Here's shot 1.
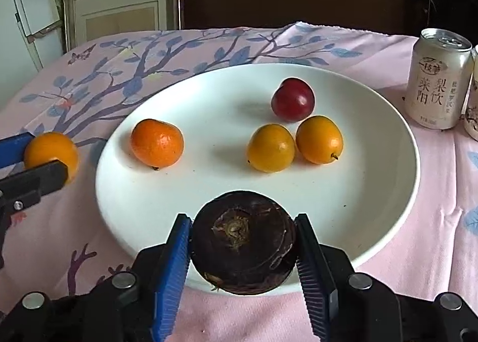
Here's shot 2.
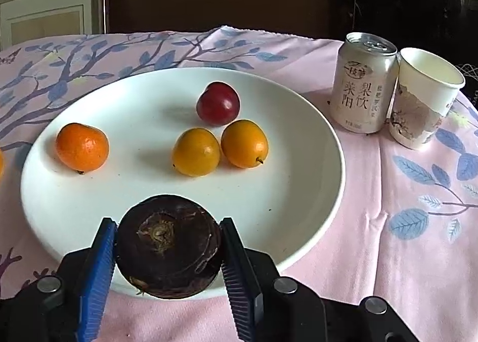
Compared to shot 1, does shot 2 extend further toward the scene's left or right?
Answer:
right
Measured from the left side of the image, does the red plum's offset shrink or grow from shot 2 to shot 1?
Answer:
grow
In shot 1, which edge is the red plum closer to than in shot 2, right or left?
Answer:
right
